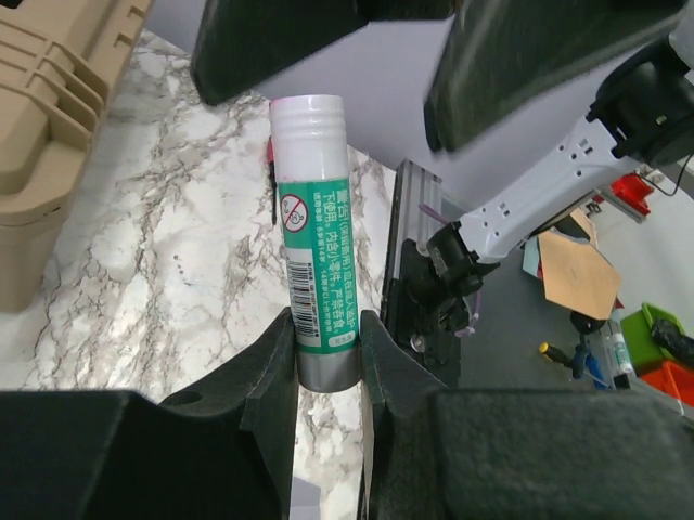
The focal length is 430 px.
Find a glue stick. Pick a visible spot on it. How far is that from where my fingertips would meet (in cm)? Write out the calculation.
Where the fingertips would meet: at (331, 319), depth ≈ 14.9 cm
Glue stick: at (309, 138), depth ≈ 10.6 cm
Forward = object depth - fingertip depth = 10.6 - 14.9 = -4.3 cm
Right of the fingertips ≈ -0.3 cm
Down from the fingertips ≈ -5.0 cm
Straight-line distance = √(forward² + right² + down²) = √((-4.3)² + (-0.3)² + (-5.0)²) = 6.6 cm
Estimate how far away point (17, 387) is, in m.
0.353
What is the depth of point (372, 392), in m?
0.079
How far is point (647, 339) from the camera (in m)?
2.039
